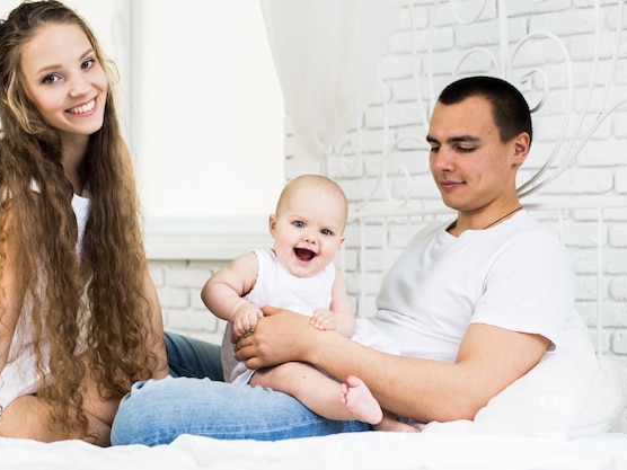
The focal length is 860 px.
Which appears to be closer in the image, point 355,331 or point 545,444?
point 545,444

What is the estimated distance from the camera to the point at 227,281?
1960mm

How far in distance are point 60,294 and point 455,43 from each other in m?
1.73

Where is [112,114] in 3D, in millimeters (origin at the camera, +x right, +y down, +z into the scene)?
(-472, -283, 2003)

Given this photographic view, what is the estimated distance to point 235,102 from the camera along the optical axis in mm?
3702

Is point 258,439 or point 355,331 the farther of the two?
point 355,331

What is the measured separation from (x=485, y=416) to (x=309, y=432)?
336 mm

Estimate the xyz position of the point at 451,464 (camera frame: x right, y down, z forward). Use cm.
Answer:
(22, 37, 139)

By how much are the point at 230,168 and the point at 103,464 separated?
7.89ft

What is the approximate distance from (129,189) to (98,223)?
0.13 m

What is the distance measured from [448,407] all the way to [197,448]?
1.75 ft

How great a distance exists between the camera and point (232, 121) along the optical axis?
146 inches

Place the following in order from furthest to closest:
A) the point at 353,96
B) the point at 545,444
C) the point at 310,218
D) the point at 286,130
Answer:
the point at 286,130, the point at 353,96, the point at 310,218, the point at 545,444

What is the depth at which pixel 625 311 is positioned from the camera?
2674mm

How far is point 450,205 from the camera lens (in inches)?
82.1

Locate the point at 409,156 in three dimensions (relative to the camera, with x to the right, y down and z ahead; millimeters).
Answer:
(337, -276, 3002)

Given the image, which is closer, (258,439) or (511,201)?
(258,439)

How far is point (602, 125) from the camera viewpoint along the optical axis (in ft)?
8.82

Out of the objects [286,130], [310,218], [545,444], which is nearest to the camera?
[545,444]

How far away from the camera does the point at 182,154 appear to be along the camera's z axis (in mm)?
3831

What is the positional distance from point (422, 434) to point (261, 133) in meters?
2.29

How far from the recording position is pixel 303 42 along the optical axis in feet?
8.16

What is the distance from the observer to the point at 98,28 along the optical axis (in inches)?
154
